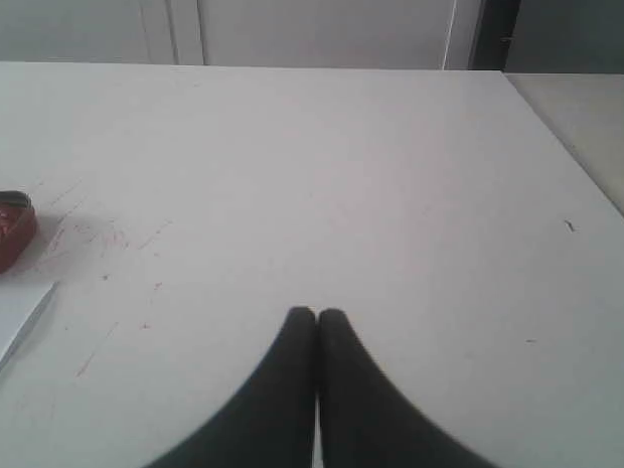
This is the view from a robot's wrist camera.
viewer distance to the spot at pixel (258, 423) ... 6.9 cm
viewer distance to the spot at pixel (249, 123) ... 54.4 cm
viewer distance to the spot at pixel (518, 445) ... 26.2 cm
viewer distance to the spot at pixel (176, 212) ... 41.6 cm
